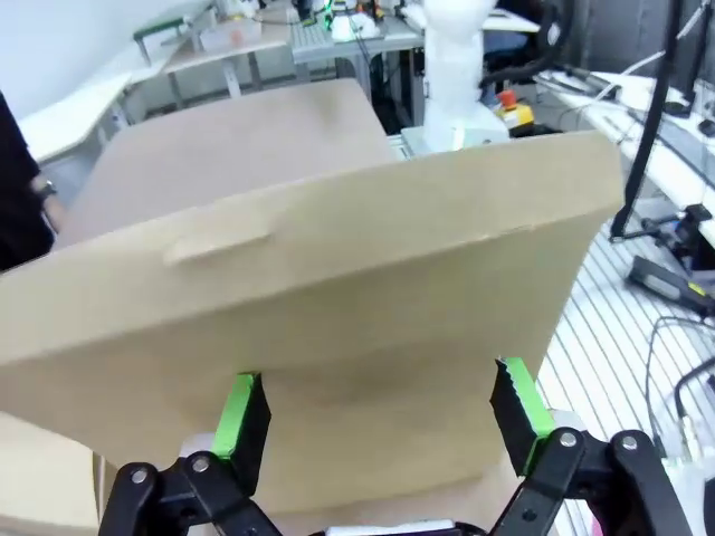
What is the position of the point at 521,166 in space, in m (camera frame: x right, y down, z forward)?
(0.049, -0.032, 0.111)

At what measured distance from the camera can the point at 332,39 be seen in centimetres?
171.0

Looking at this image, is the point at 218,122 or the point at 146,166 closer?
the point at 146,166

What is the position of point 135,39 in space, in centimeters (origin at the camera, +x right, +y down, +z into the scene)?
(-97.2, -102.8, 137.7)

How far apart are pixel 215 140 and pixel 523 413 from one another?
0.745m

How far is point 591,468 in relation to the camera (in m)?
0.082

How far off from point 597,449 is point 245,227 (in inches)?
4.47

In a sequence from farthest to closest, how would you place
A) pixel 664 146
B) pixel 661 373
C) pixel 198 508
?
1. pixel 664 146
2. pixel 661 373
3. pixel 198 508

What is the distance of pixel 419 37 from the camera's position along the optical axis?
5.418 ft

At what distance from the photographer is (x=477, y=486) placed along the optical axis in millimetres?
291

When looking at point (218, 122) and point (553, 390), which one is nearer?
point (553, 390)

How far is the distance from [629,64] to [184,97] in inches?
121.20

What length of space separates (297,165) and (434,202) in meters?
0.541

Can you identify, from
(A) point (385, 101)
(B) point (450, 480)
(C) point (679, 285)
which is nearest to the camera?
(B) point (450, 480)

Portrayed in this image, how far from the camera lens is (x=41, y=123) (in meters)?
1.074

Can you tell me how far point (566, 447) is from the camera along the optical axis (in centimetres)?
8.5

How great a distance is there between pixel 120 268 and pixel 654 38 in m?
3.099

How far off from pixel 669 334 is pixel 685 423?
164 millimetres

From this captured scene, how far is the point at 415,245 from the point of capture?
0.370 ft

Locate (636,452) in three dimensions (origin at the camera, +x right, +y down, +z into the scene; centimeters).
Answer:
(7.0, 4.5, 7.7)

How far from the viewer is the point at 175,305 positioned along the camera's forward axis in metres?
0.110

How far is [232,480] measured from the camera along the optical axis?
3.32 inches
